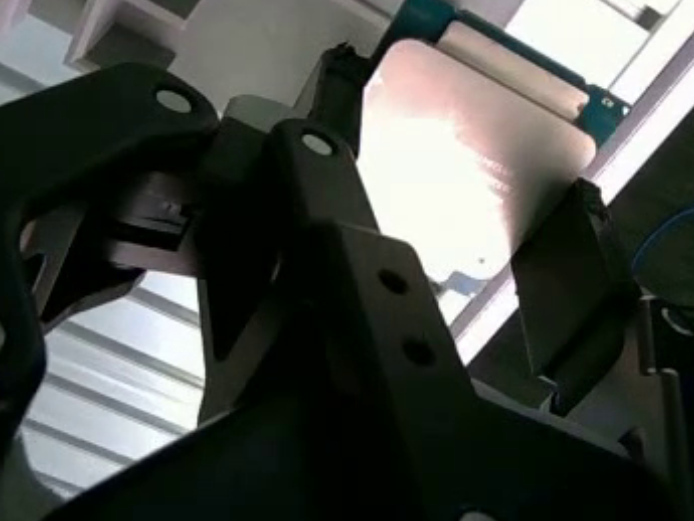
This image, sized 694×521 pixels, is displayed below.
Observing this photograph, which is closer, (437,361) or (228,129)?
(437,361)

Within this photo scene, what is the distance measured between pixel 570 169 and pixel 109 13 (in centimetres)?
20.3

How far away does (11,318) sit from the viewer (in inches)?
2.73

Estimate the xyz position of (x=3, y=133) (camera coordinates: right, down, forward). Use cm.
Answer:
(-3.8, -1.4, 8.9)

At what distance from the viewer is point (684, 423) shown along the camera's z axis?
9.2cm

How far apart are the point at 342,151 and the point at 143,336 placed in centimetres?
32.4

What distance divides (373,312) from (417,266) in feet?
0.043

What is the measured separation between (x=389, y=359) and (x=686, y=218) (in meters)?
1.310

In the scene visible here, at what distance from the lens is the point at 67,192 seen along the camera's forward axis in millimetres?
88

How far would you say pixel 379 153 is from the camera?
146 mm

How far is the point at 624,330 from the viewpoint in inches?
4.91

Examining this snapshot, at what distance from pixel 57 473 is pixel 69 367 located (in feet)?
0.274

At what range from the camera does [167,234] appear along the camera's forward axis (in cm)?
11.0

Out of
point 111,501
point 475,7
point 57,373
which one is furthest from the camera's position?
point 57,373

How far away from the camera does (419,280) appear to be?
0.294 ft

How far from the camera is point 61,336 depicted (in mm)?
419

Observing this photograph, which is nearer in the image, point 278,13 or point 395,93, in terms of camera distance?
point 395,93

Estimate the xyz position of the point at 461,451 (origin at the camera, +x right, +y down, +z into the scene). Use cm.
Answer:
(1.0, 1.7, 7.1)

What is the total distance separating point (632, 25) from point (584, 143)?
0.189 metres

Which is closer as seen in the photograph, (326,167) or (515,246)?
(326,167)

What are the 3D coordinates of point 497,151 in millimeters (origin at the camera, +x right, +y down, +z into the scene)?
(29, -20, 148)

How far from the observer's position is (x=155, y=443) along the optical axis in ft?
1.502

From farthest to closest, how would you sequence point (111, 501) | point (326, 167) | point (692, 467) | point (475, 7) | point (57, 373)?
point (57, 373) > point (475, 7) > point (326, 167) > point (692, 467) > point (111, 501)
